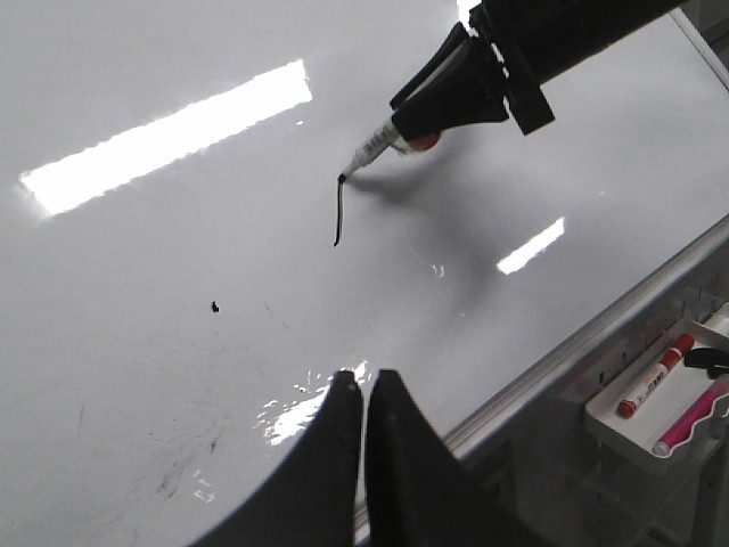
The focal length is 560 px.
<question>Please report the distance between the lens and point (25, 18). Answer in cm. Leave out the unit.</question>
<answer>35.0</answer>
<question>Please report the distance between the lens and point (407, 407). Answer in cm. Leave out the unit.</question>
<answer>9.4</answer>
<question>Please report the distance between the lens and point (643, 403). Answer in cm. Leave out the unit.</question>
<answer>56.3</answer>
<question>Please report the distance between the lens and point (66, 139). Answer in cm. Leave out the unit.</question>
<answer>33.4</answer>
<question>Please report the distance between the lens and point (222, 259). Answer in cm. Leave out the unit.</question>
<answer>34.2</answer>
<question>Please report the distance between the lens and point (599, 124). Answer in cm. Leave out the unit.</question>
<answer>51.7</answer>
